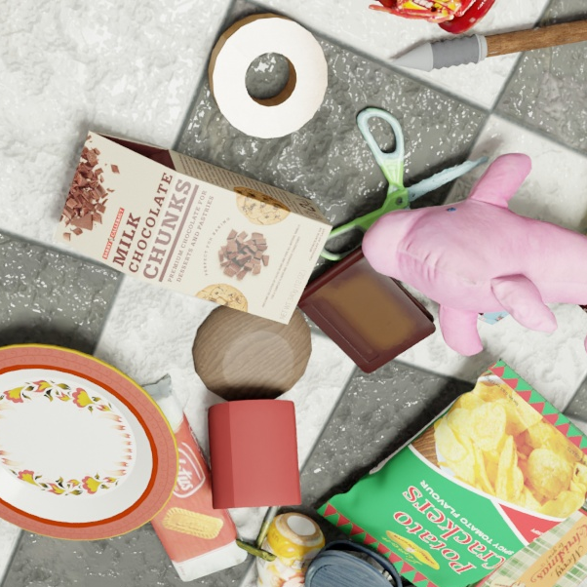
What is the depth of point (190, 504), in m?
0.874
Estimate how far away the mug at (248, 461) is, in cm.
85.6
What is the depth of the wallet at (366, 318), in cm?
84.0
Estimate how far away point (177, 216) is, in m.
0.717
